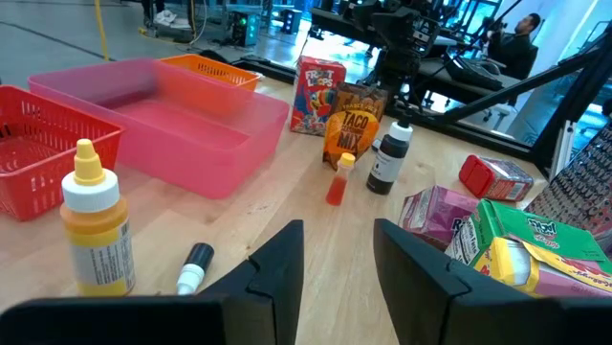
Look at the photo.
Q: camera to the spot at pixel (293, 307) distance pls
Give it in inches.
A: It's about 3.2 in away.
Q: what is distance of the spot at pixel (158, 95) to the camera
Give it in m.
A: It's roughly 0.505 m from the lens.
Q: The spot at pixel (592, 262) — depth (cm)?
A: 17.7 cm, roughly.
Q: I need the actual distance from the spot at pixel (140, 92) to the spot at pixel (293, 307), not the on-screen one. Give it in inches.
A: Around 20.0 in, point to point.
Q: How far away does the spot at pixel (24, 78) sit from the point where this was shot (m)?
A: The camera is 2.190 m from the spot at pixel (24, 78).
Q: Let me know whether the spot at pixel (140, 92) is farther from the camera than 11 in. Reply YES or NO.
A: YES
